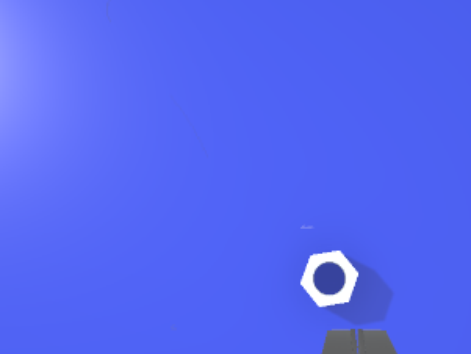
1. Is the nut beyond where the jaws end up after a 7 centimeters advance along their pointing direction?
no
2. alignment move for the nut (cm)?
Shift 0.7 centimeters to the left and 0.1 centimeters up.
